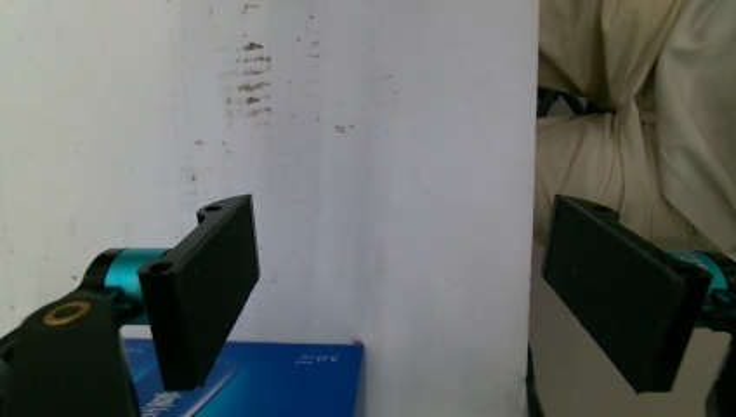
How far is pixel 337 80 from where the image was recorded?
31.6 centimetres

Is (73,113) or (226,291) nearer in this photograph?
(226,291)

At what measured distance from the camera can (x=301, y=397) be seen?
10.47 inches

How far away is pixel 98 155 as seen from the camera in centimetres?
33.4

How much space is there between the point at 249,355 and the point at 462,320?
0.600 ft

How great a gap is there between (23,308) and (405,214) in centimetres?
36.3

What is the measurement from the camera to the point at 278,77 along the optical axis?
31.9cm

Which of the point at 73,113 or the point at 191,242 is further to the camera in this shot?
the point at 73,113

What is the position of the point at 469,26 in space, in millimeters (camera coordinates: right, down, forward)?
(82, -148, 305)

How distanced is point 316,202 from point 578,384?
0.791 metres

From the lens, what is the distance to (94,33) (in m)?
0.328

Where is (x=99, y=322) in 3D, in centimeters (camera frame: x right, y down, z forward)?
(-4.4, 1.9, 6.1)

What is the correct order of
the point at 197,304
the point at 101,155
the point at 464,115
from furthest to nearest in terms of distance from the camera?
the point at 101,155 → the point at 464,115 → the point at 197,304

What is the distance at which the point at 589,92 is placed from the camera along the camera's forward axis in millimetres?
467

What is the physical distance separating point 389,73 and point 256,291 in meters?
0.219

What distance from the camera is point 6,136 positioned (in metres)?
0.339

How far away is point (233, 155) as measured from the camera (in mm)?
325

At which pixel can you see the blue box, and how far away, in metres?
(269,384), 0.279 metres
